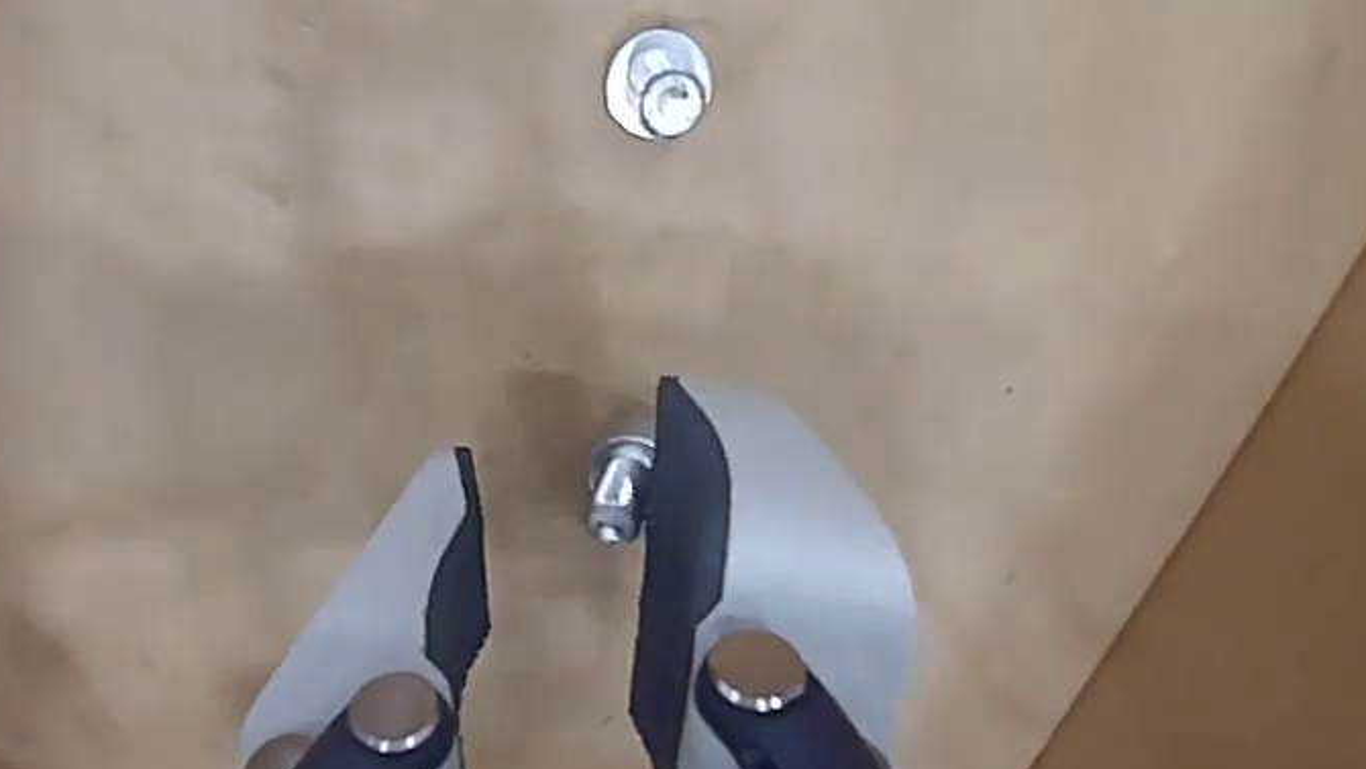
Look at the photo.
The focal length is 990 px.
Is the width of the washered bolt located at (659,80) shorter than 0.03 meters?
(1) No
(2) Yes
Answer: (2) Yes
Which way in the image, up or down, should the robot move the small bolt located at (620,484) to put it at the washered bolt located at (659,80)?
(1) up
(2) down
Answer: (1) up
